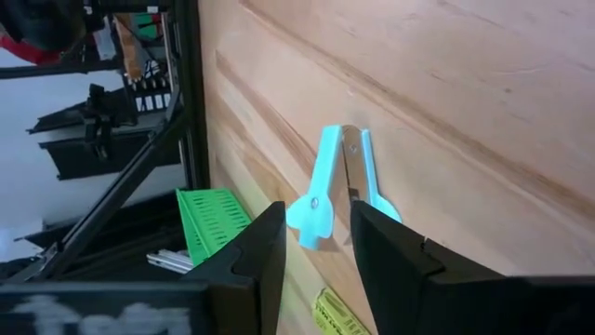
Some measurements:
### Which of pixel x=209, y=148 or pixel x=491, y=133 is the shorter distance from the camera?
pixel x=491, y=133

### Estimate how far from the lens pixel x=156, y=90 is. (Unit: centimetres)
145 centimeters

### In three-dimensional space, how far apart are pixel x=473, y=92 and pixel x=192, y=228? (Unit: centimetres)
34 centimeters

### How far away from the viewer does pixel x=54, y=129 sit? (Unit: centimetres)
332 centimeters

### At what distance from the camera does pixel x=58, y=272 appear? (Unit: centimetres)
39 centimeters

### How far is it from pixel x=58, y=272 over to pixel x=156, y=90? (Unit: centimetres)
123 centimeters

